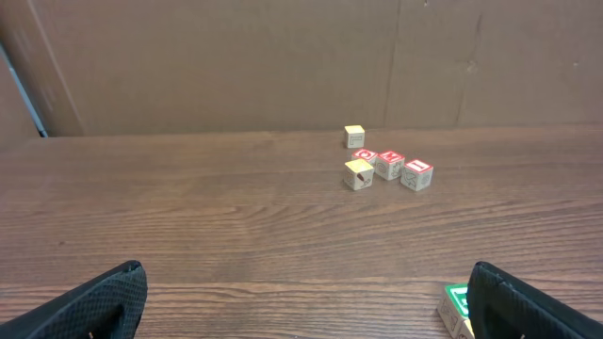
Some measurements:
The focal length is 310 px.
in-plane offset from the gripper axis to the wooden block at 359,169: right by 8 cm and down by 11 cm
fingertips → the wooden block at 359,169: 34 cm
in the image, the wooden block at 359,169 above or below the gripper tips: above
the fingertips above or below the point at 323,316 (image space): above
